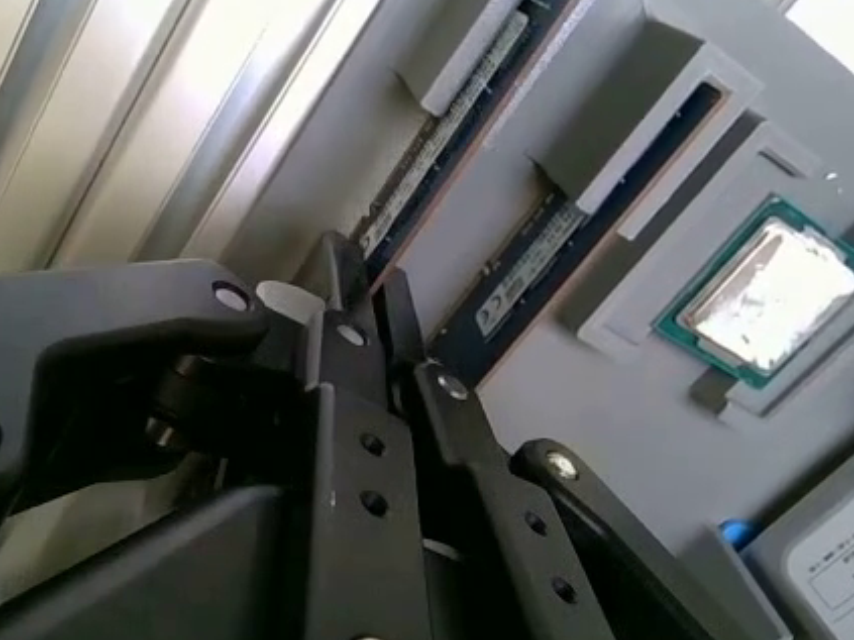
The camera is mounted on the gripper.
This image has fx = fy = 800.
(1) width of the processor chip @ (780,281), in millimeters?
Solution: 37 mm
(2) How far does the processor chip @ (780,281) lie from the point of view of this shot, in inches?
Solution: 6.8 in
